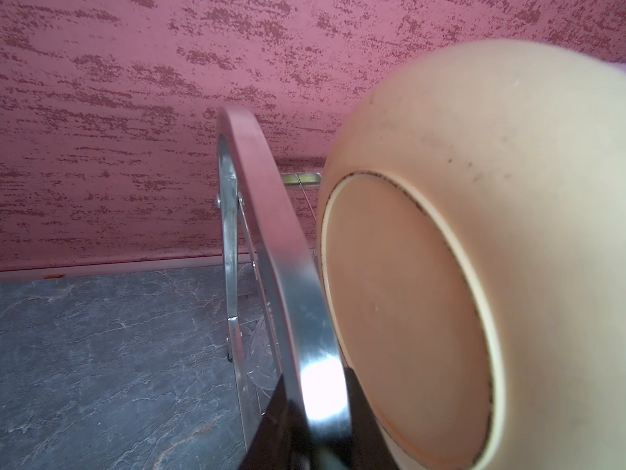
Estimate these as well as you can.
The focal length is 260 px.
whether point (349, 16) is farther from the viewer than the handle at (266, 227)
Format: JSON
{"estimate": true}
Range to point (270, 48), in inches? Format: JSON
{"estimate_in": 11.8}
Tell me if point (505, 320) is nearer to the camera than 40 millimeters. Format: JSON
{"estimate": false}
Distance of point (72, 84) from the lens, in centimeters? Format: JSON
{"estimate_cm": 28.1}
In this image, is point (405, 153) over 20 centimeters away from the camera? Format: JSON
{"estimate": false}
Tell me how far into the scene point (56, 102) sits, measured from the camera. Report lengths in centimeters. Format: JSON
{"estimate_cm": 29.1}
